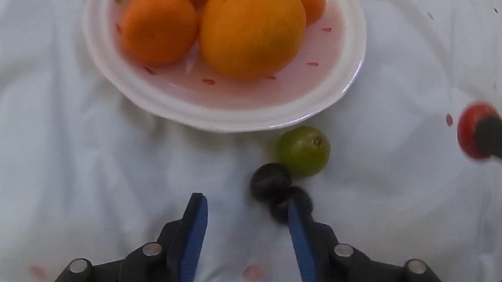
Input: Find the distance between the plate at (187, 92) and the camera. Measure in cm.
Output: approximately 14.2 cm
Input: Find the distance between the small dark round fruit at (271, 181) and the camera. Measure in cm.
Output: approximately 13.7 cm
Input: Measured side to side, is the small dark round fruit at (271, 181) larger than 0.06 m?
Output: no
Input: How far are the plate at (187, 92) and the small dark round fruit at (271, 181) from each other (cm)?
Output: approximately 6.9 cm
